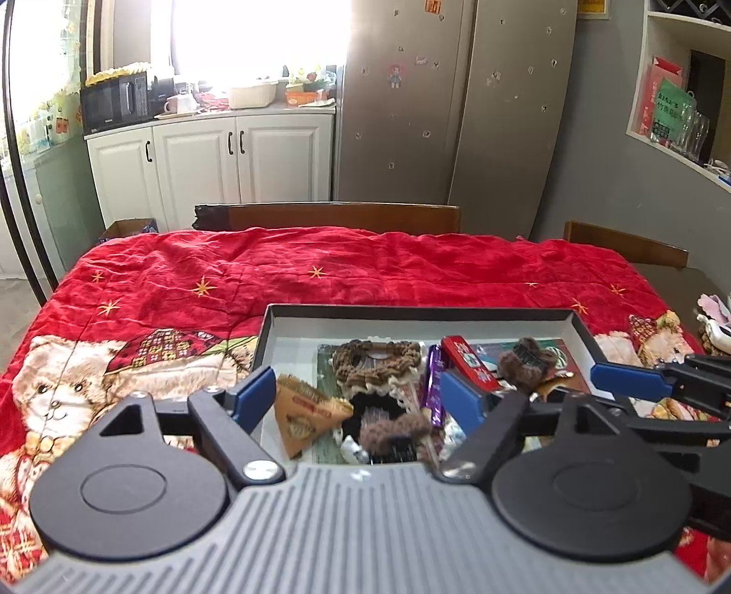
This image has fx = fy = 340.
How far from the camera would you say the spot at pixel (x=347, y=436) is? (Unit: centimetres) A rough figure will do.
The camera is 22 centimetres from the spot at pixel (x=347, y=436).
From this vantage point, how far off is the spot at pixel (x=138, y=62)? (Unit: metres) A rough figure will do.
Roughly 1.31 metres.
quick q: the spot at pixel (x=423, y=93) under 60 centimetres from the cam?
nope
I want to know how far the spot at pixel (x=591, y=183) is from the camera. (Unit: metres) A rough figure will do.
Looks like 1.09 metres.
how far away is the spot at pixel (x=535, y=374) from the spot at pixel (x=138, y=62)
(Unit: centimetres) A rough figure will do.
It comes to 227 centimetres.
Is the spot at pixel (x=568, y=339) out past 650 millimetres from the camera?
nope
